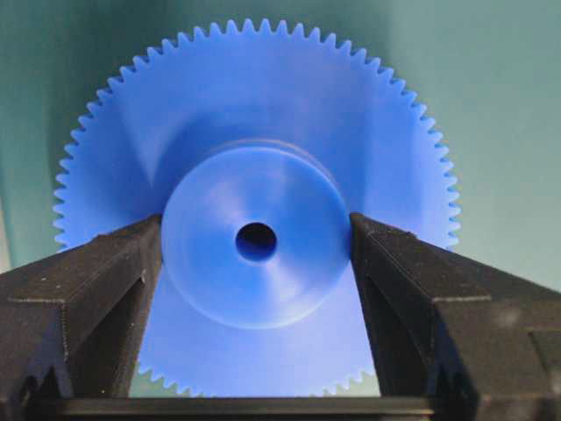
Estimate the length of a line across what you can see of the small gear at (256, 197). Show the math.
Actual size: about 12.1 cm
Edges: (145, 372), (351, 49)
Size in the image = sqrt((351 - 145)^2 + (372 - 49)^2) = 383 px
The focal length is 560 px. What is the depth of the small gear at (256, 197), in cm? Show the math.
Distance from the camera = focal length * actual size / size in the image = 560 * 12.1 / 383 = 17.7 cm
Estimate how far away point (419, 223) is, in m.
0.171
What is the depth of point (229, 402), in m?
0.080
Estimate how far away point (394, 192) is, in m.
0.169
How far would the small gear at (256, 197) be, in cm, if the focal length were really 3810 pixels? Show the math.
Distance from the camera = focal length * actual size / size in the image = 3810 * 12.1 / 383 = 120.4 cm
